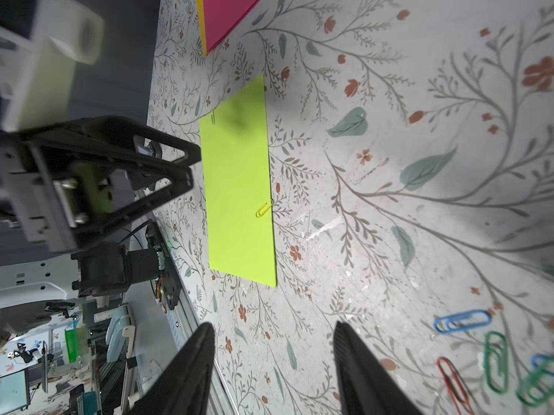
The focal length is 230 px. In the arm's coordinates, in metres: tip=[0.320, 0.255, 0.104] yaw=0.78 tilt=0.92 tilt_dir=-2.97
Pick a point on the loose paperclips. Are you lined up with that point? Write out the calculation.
Loose paperclips: at (542, 383)
Going straight down, the gripper lands at: (379, 284)
Offset right in the image ≈ 0.074 m
Offset up in the image ≈ -0.025 m
Image right, in the arm's axes = (cos(yaw), sin(yaw)) = (cos(0.78), sin(0.78)) = (0.711, 0.703)
Image up, in the arm's axes = (-sin(yaw), cos(yaw)) = (-0.703, 0.711)
Move = offset right × image right + offset up × image up = 0.074 × (0.711, 0.703) + (-0.025) × (-0.703, 0.711) = (0.070, 0.034) m
New position = tip + move = (0.320, 0.255) + (0.070, 0.034) = (0.390, 0.289) m
Length of the move = √(0.070² + 0.034²) = 0.078 m
Lined up (within 0.02 m)? 0.078 ≥ 0.02, so no
